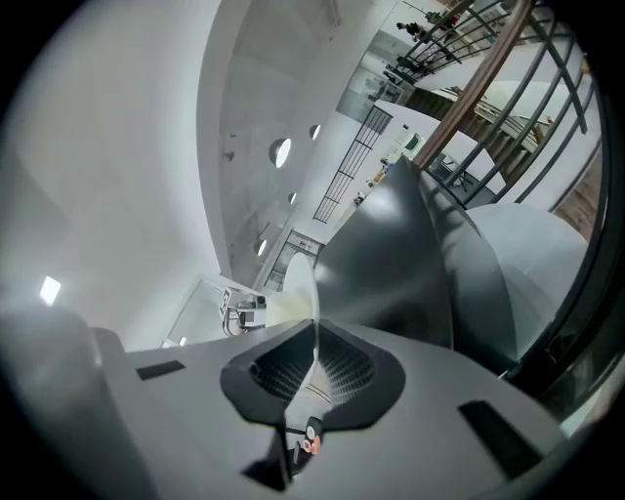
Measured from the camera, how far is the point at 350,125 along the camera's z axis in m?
4.06

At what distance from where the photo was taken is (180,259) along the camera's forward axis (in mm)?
1628

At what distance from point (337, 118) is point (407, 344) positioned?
5.85 metres

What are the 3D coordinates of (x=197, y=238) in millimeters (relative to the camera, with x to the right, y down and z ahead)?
(-1228, -101, 1318)

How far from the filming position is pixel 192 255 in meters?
1.67

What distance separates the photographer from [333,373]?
0.09 meters

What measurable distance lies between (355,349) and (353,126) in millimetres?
5902

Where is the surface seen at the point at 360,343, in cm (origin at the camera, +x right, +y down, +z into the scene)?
(2.4, 5.1, 6.9)

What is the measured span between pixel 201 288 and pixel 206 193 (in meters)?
1.39

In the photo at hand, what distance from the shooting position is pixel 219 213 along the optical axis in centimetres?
119.6

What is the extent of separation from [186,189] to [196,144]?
423mm

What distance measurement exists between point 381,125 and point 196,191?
5783 mm

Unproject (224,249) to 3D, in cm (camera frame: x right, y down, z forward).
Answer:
(-107.9, 1.4, 160.5)

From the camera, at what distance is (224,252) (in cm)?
163.5

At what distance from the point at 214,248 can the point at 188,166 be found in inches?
34.72

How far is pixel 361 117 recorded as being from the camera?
153.96 inches

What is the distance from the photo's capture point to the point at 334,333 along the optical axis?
0.274 ft

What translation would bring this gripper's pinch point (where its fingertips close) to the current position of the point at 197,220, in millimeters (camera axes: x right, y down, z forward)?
(-1013, -299, 978)

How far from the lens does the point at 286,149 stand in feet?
7.00
